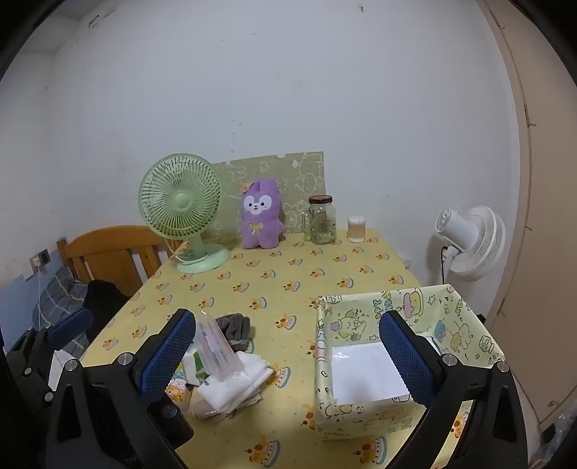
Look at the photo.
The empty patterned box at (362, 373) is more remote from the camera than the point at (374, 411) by twelve centimetres.
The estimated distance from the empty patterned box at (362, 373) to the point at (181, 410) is twenty-five centimetres.
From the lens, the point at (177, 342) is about nine centimetres away.
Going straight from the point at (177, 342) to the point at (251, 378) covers eighteen centimetres.
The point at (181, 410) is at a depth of twenty-one centimetres.
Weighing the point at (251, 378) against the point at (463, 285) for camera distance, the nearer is the point at (251, 378).
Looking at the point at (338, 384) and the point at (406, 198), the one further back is the point at (406, 198).
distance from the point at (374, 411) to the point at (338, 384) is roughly twelve centimetres
